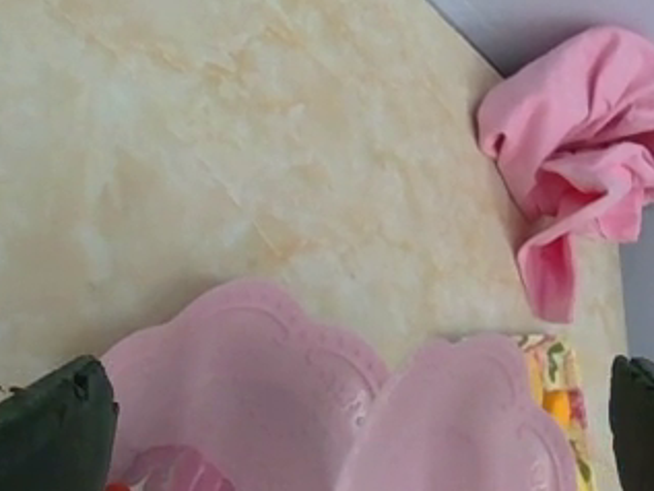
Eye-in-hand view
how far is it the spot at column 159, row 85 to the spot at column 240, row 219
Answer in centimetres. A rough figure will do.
8 centimetres
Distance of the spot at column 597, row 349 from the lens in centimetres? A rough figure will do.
81 centimetres
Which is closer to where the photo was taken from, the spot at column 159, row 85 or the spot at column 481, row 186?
The spot at column 159, row 85
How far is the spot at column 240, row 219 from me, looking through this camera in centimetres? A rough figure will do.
45 centimetres
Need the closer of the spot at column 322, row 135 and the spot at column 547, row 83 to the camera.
The spot at column 322, row 135
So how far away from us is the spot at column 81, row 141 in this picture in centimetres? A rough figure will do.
37 centimetres
